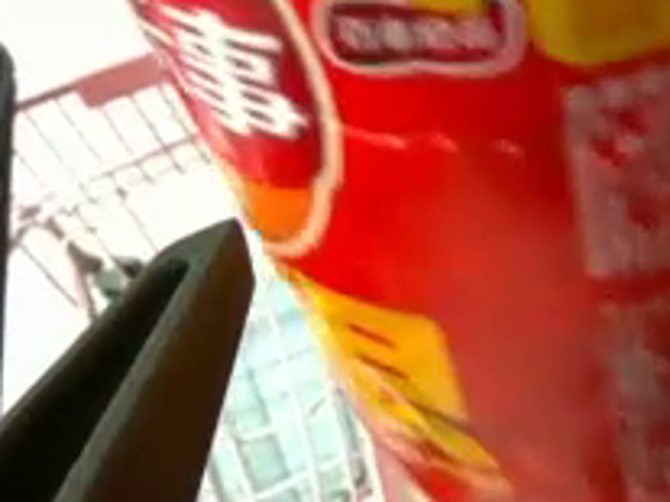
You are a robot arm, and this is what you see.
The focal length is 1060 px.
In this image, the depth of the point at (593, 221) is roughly 9cm.
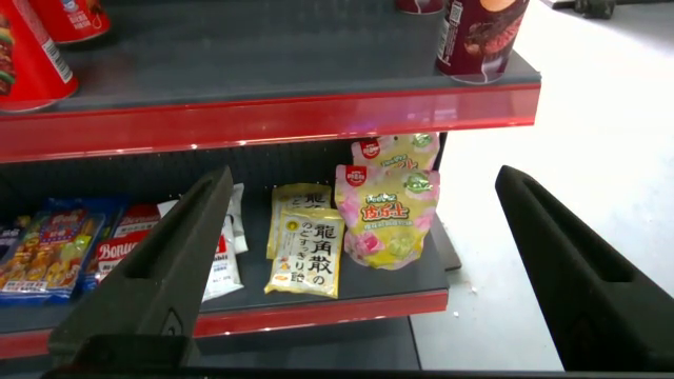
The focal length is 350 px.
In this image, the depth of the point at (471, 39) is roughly 30cm.
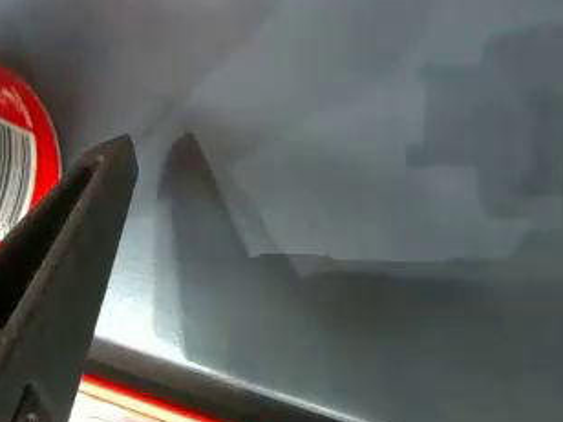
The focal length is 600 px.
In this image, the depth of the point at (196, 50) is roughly 15cm.
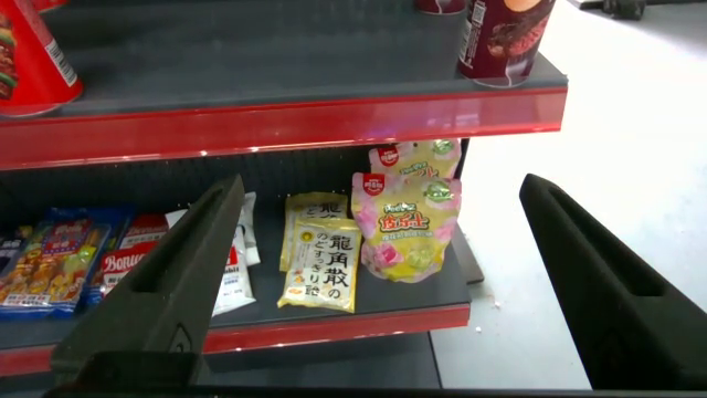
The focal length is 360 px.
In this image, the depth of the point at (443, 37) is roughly 40cm.
